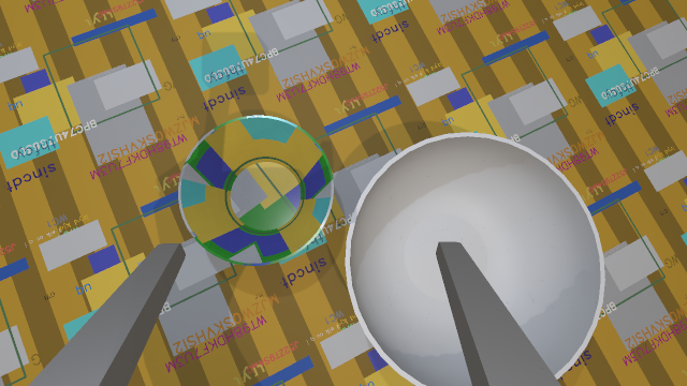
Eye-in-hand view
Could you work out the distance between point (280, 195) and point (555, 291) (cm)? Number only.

21.6

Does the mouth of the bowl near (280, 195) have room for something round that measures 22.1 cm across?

Nope.

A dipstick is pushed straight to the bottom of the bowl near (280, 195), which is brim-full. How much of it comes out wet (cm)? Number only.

3.5

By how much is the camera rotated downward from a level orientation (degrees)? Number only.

80

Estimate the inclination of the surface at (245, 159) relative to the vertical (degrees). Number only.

35

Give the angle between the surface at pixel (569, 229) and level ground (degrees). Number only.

69

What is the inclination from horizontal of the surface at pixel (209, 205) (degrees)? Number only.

56

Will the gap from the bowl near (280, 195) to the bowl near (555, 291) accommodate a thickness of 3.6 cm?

Nope.

